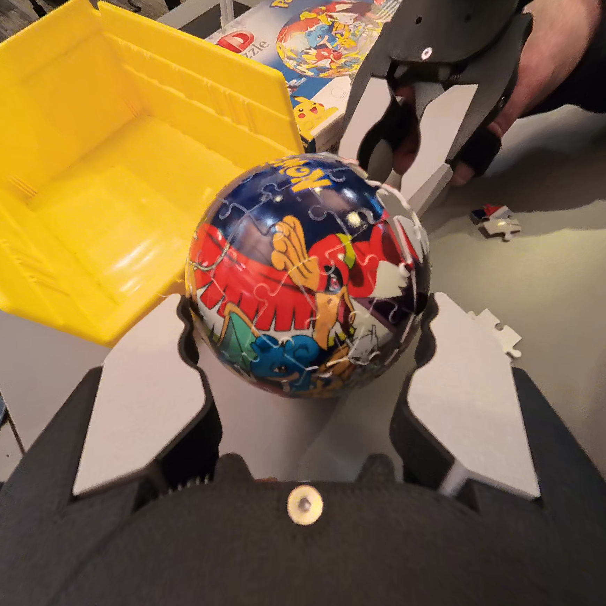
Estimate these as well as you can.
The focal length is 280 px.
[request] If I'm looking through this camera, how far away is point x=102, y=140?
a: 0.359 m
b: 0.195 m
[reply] a
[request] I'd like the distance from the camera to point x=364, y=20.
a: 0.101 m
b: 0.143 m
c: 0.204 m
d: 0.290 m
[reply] d
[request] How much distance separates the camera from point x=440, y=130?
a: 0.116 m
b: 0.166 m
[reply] b
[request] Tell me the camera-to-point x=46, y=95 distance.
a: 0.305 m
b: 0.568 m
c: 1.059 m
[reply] a
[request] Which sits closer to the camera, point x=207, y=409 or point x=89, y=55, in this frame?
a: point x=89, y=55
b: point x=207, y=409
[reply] b
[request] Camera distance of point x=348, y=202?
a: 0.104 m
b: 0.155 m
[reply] a
